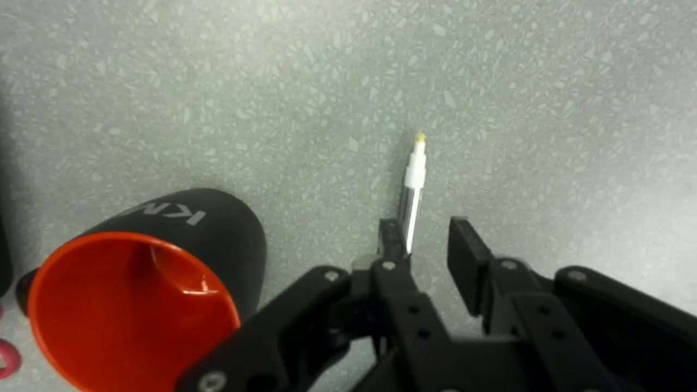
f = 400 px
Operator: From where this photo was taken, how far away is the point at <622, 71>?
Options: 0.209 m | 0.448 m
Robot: 0.209 m
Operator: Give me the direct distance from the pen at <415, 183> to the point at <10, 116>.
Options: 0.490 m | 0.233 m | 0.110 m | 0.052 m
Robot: 0.233 m
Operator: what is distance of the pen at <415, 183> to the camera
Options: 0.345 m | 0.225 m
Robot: 0.225 m
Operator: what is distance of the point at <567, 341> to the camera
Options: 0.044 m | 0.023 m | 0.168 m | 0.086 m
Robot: 0.086 m
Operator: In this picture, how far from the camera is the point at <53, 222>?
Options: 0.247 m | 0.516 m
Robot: 0.247 m
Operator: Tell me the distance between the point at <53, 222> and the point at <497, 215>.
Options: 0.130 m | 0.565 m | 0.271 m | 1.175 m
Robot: 0.271 m
